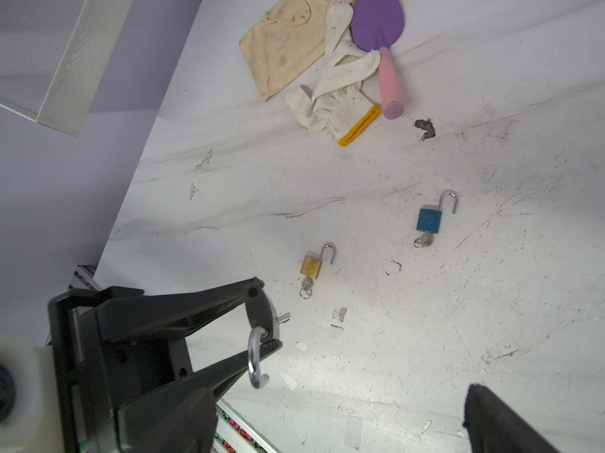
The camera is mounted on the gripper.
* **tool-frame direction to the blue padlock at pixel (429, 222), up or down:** down
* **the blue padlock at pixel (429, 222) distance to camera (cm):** 32.6
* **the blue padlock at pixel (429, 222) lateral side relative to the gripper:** right
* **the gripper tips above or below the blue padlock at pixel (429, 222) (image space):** below
